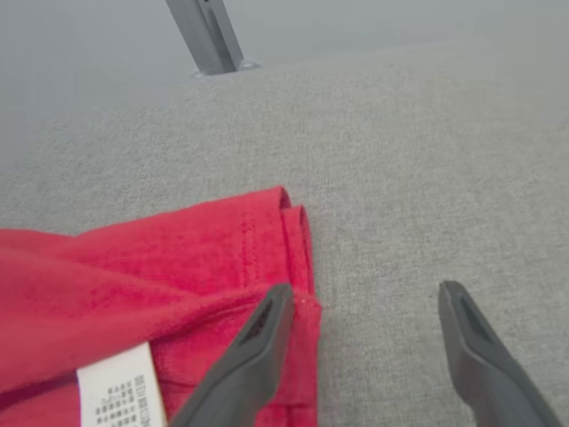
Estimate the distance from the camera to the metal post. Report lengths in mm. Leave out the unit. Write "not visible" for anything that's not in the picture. 566
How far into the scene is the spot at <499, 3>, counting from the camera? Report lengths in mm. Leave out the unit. 483
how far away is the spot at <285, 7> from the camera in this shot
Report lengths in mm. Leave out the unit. 542
